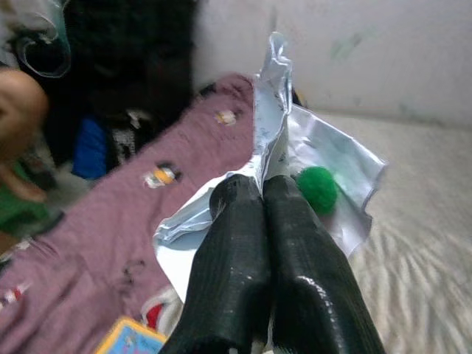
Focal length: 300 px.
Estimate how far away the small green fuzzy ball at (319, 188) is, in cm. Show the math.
Physical span ≈ 1.9 cm
Edges: (306, 168), (333, 209)
Apparent span = √((333 - 306)² + (209 - 168)²) = 49 px
Depth = focal length · physical span / apparent span = 300 · 1.9 / 49 = 11.6 cm
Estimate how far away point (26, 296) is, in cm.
44.5
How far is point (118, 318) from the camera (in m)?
0.487
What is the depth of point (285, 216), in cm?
7.2
